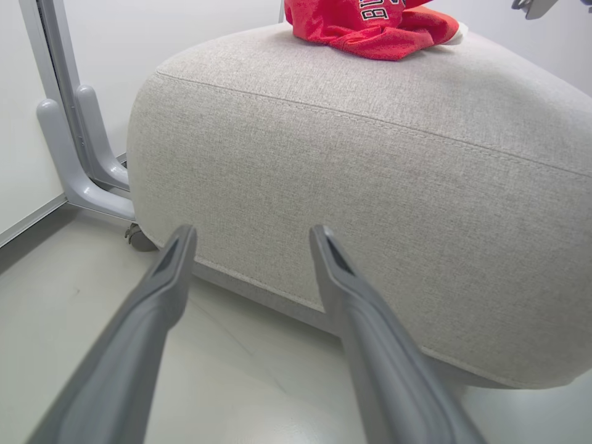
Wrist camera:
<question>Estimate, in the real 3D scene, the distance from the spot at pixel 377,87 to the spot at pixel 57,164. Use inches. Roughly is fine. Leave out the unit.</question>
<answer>20</answer>
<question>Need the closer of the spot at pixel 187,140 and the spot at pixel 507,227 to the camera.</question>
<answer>spot at pixel 507,227</answer>
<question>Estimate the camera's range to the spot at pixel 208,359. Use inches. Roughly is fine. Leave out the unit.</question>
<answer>16</answer>
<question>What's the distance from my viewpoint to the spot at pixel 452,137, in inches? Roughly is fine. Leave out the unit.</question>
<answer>10</answer>
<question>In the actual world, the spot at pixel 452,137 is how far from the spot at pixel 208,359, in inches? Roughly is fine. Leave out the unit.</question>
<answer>15</answer>
